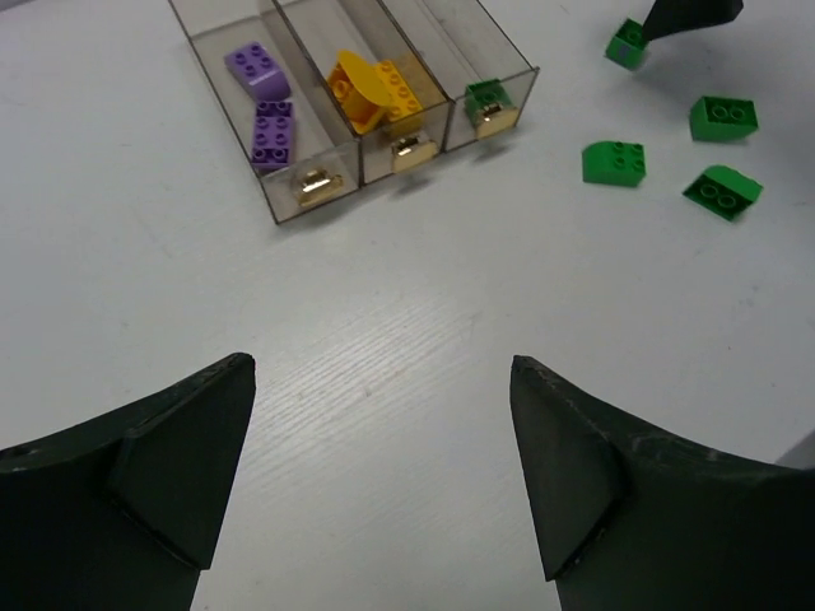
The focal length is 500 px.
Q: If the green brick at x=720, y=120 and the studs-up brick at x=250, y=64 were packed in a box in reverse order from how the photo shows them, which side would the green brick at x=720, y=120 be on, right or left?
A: left
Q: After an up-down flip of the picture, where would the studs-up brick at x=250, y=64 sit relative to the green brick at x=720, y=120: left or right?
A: left
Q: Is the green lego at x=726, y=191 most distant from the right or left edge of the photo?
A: left
